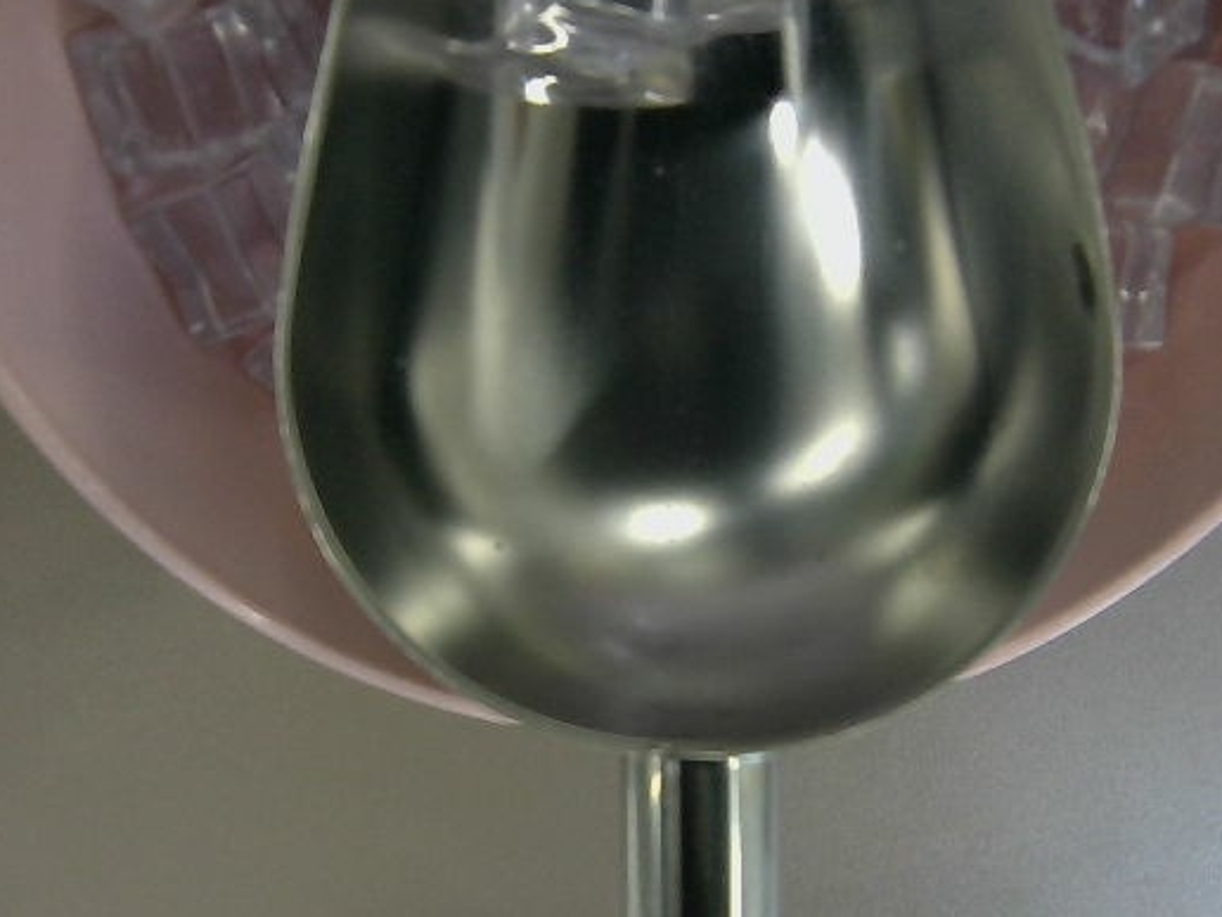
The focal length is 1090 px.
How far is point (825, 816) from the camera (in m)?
0.322
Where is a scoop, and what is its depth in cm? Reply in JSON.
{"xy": [697, 347], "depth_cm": 13.4}
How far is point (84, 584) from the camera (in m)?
0.280
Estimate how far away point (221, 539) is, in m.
0.171
